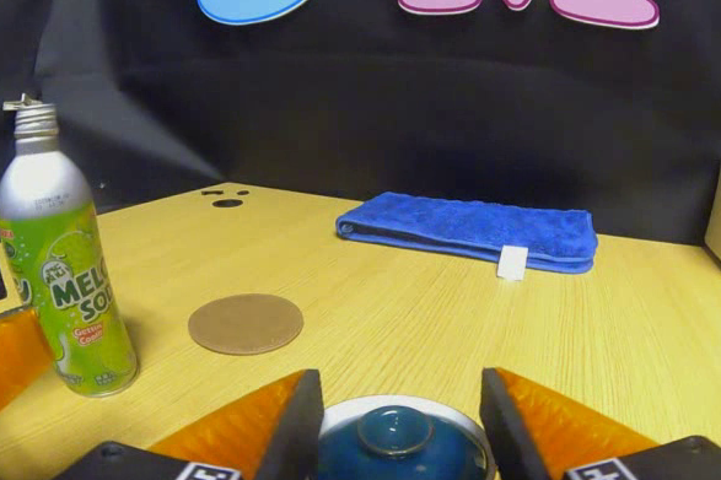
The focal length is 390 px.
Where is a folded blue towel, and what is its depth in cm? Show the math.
Pixel: (471, 230)
Edges: (337, 220), (596, 244)
Apparent size = √((596 − 337)² + (244 − 220)²) = 260 px
Physical size ≈ 36.3 cm
Distance = focal length × physical size / apparent size = 390 × 36.3 / 260 = 54.4 cm
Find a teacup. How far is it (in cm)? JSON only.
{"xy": [397, 459], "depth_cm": 10.5}
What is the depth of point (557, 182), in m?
0.58
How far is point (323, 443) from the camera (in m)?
0.12
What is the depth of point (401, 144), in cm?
63.9
